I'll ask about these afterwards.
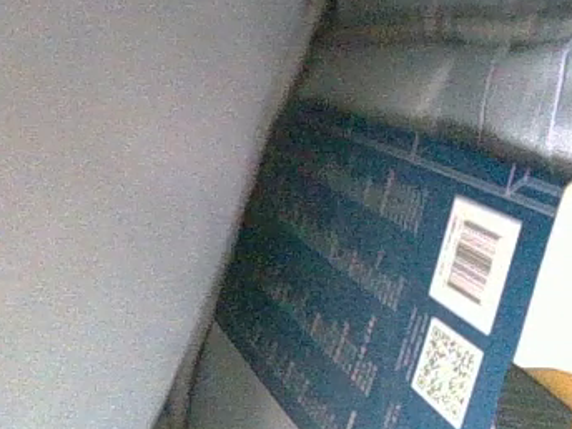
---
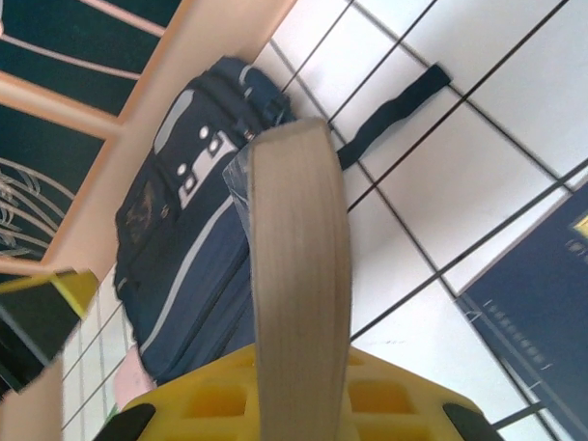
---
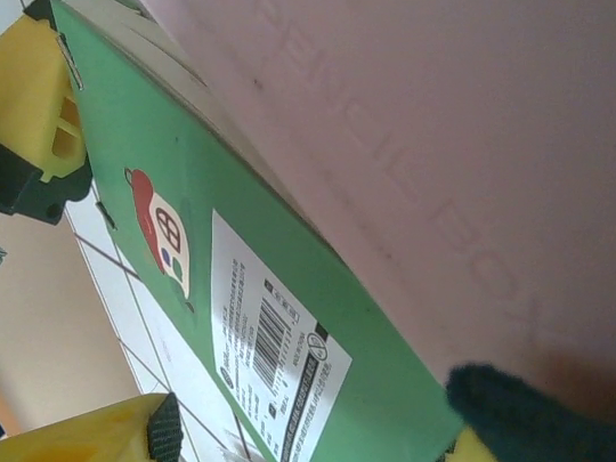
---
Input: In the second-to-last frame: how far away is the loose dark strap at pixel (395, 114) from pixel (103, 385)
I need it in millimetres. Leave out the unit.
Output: 656
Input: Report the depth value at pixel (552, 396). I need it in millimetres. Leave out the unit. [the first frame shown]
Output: 84
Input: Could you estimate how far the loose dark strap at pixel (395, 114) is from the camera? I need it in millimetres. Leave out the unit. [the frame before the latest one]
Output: 342
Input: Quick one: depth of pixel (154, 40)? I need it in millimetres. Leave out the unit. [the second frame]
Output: 500
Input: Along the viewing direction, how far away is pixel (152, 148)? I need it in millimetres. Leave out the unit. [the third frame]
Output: 108
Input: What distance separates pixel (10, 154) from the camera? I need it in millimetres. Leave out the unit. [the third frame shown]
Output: 145
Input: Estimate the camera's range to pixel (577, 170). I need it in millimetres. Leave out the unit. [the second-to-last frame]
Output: 240
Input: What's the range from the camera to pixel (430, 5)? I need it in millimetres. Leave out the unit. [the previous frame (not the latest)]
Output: 348
